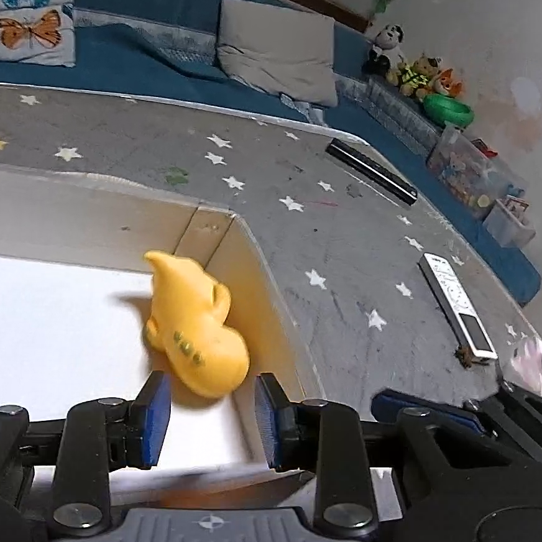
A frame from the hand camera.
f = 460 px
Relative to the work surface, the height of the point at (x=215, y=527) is 17.4 cm.
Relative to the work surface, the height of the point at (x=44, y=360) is 0.0 cm.
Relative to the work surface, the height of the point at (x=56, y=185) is 6.6 cm.
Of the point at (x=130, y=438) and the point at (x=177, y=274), the point at (x=177, y=274) is lower.
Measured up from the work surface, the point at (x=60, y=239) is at 2.4 cm.
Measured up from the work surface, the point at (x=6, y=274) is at 0.0 cm.
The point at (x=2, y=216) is 3.8 cm above the work surface.
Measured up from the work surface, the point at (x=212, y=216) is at 6.2 cm.
